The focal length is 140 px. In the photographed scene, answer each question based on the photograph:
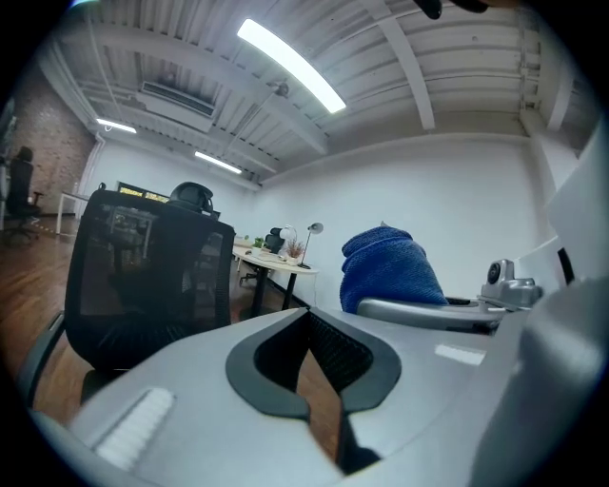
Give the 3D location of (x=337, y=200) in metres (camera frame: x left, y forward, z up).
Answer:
(-0.506, 2.167, 0.600)

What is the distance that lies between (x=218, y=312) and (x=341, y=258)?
1.732 meters

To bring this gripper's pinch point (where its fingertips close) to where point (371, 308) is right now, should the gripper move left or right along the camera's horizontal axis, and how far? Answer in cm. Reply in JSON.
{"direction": "right", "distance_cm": 3.7}

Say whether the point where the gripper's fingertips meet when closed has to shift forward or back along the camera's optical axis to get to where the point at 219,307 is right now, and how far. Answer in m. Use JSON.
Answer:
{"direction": "forward", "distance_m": 0.265}

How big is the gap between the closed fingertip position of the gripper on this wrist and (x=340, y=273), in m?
1.880

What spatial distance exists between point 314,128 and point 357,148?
80.9cm

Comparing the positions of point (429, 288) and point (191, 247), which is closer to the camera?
point (429, 288)

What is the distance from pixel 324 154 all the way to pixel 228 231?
8.386ft

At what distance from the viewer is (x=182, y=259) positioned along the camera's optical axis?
339mm

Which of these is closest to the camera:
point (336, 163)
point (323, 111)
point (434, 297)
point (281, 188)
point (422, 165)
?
point (434, 297)

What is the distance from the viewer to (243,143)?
2863 millimetres

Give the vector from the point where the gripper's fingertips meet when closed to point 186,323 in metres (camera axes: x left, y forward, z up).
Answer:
(0.336, 0.190, -0.185)

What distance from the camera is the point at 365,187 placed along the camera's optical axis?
6.066 ft

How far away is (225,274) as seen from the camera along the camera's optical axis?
422mm

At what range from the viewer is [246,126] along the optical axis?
236.1 cm

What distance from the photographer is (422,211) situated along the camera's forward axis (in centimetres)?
130.9

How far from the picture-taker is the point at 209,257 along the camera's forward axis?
400mm

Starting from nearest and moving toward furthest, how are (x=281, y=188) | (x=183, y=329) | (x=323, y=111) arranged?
1. (x=183, y=329)
2. (x=323, y=111)
3. (x=281, y=188)

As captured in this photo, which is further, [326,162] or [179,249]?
[326,162]

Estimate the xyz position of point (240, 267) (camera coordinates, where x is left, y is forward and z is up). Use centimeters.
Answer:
(157.9, 332.2, -71.4)

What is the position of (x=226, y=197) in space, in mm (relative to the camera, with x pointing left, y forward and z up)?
(2639, 4451, 1408)

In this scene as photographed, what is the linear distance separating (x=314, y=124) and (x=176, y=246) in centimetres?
267.1

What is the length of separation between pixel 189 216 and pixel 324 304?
1966 millimetres

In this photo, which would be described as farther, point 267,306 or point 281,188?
point 281,188

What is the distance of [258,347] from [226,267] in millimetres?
431

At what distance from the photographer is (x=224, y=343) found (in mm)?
66

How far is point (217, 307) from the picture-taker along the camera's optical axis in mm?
371
